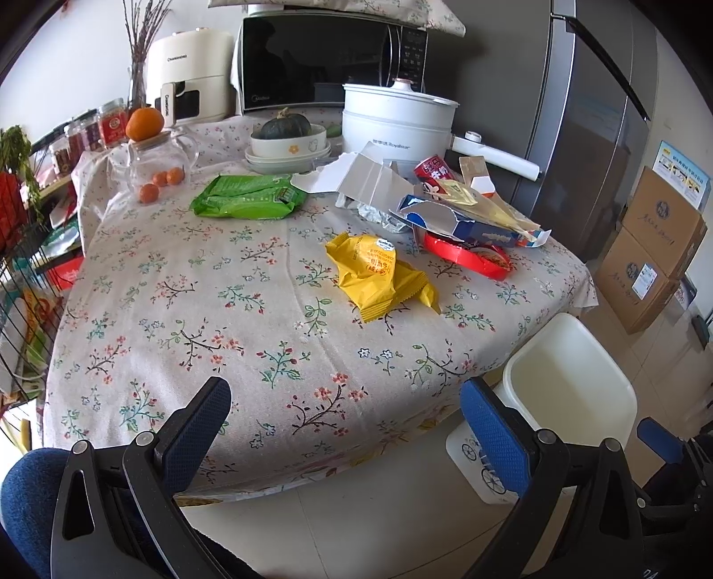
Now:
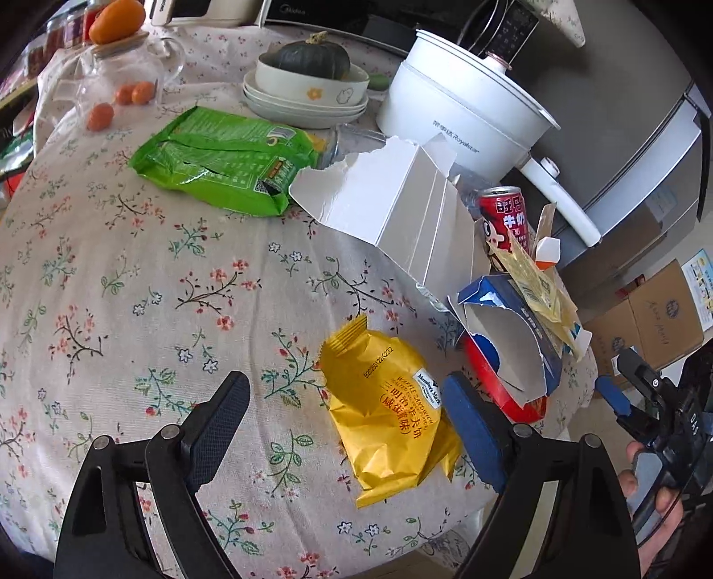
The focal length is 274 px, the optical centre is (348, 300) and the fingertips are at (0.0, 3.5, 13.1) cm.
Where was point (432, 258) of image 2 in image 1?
[375, 194]
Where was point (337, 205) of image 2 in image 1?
[315, 186]
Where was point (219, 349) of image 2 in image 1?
[269, 272]
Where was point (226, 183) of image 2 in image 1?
[257, 202]
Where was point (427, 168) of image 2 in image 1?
[366, 162]
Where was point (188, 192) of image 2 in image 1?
[234, 215]
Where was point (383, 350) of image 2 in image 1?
[357, 240]
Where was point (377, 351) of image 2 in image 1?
[355, 242]
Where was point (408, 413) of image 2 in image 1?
[381, 265]
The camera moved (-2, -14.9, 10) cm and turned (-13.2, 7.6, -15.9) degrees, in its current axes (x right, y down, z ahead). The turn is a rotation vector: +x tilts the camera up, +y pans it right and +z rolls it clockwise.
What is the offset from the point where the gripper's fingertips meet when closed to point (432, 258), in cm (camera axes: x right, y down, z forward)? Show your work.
Same point in image 1: (375, 194)
Lens distortion: small
Without the rotation = (375, 194) rotated by (13.2, -7.6, 15.9) degrees = (380, 124)
Shift in y = 124 - 258 = -134 px
Pixels from centre = 124 - 300 = -176 px
Depth = (focal length * move down - pixels from centre * move ahead) / shift = (274 * (-14.9) - (-176) * 10) / (-134) = (-4082.6 - (-1760)) / (-134) = -2322.6 / (-134) = 17.3 cm
Right of the camera ~ 5.5 cm
Down from the camera ~ -2.8 cm
Offset = (right, down, depth) - fingertips = (5.5, -2.8, 17.3) - (0.0, 3.5, 13.1) = (5.5, -6.3, 4.2) cm
Would closing now pinch that exact spot? no
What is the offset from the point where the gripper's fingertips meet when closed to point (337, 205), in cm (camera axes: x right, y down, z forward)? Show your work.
Same point in image 1: (315, 186)
Lens distortion: too large to triangulate
Depth ~ 14.6 cm
Right of the camera ~ -0.6 cm
Down from the camera ~ -5.3 cm
Offset = (right, down, depth) - fingertips = (-0.6, -5.3, 14.6) - (0.0, 3.5, 13.1) = (-0.6, -8.8, 1.5) cm
Would closing now pinch that exact spot? no
